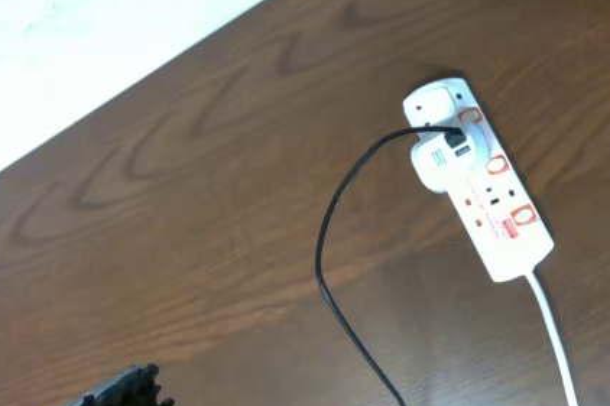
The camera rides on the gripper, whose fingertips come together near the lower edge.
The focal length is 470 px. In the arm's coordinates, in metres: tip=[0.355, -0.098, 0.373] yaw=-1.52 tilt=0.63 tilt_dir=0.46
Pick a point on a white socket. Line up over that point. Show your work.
White socket: at (489, 194)
Spot straight below the gripper: (483, 309)
Error right in the picture ≈ 0.011 m
Error up in the picture ≈ 0.109 m
Picture right, in the arm's axes = (cos(yaw), sin(yaw)) = (cos(-1.52), sin(-1.52)) = (0.051, -0.999)
Picture up, in the arm's axes = (-sin(yaw), cos(yaw)) = (0.999, 0.051)
Move = error right · picture right + error up · picture up = 0.011 · (0.051, -0.999) + 0.109 · (0.999, 0.051) = (0.109, -0.005) m
Target = tip + move = (0.355, -0.098) + (0.109, -0.005) = (0.464, -0.103) m
Length of the move = √(0.109² + (-0.005)²) = 0.109 m
Lined up before the move (within 0.02 m)? 0.109 ≥ 0.02, so no
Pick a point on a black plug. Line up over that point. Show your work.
Black plug: at (454, 139)
Spot straight below the gripper: (483, 309)
Error right in the picture ≈ -0.017 m
Error up in the picture ≈ 0.153 m
Picture right, in the arm's axes = (cos(yaw), sin(yaw)) = (cos(-1.52), sin(-1.52)) = (0.051, -0.999)
Picture up, in the arm's axes = (-sin(yaw), cos(yaw)) = (0.999, 0.051)
Move = error right · picture right + error up · picture up = -0.017 · (0.051, -0.999) + 0.153 · (0.999, 0.051) = (0.152, 0.025) m
Target = tip + move = (0.355, -0.098) + (0.152, 0.025) = (0.507, -0.073) m
Length of the move = √(0.152² + 0.025²) = 0.154 m
Lined up before the move (within 0.02 m)? 0.154 ≥ 0.02, so no
